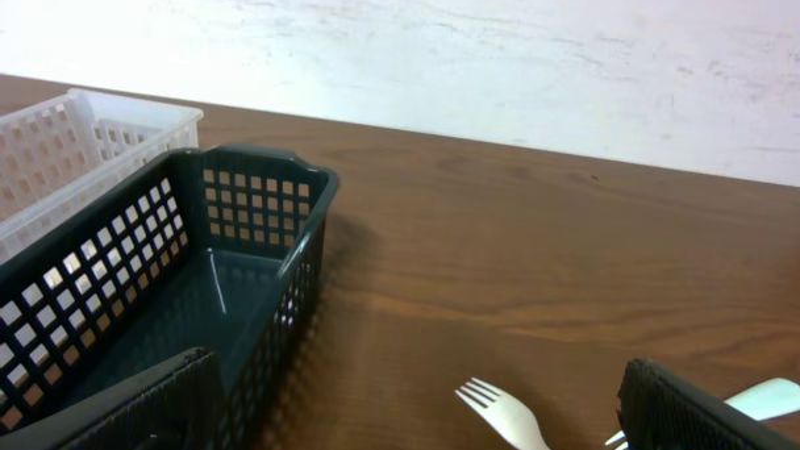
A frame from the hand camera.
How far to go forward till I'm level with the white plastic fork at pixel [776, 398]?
5.5in
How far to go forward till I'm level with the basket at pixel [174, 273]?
7.9in
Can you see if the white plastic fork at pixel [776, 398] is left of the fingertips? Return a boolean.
False
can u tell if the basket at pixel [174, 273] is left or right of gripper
Left
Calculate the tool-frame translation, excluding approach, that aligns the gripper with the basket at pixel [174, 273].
7.2in to the left / 3.5in down
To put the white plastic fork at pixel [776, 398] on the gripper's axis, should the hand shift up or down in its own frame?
Down
